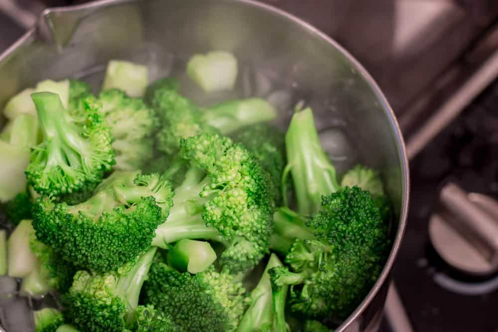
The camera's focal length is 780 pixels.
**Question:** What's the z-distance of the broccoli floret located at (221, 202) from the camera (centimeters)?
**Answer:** 30.8

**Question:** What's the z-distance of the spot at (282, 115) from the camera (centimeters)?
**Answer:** 38.7

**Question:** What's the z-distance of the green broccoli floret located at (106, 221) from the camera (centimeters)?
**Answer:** 30.1

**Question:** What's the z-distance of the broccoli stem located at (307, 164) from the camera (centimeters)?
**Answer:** 35.0

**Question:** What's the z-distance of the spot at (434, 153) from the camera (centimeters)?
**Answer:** 44.4

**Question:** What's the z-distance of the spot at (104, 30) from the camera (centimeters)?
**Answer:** 37.8

